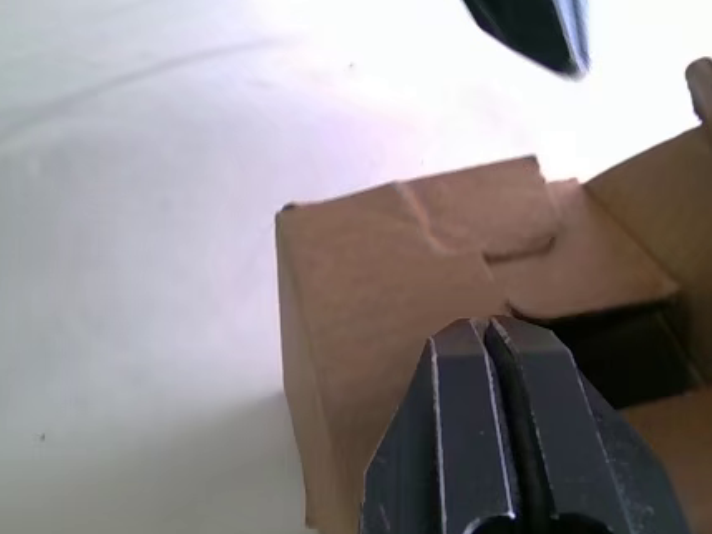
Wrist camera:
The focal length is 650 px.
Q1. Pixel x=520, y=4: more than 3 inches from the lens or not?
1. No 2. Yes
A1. 2. Yes

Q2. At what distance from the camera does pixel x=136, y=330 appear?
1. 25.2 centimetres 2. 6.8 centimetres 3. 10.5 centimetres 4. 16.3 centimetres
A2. 4. 16.3 centimetres

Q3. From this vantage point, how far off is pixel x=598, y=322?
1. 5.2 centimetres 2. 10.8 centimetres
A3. 2. 10.8 centimetres

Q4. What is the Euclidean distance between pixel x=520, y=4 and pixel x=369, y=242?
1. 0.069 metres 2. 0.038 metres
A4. 1. 0.069 metres

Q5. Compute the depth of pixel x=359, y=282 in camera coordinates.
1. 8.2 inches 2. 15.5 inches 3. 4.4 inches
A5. 3. 4.4 inches

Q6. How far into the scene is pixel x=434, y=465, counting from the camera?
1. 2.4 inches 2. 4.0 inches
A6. 1. 2.4 inches

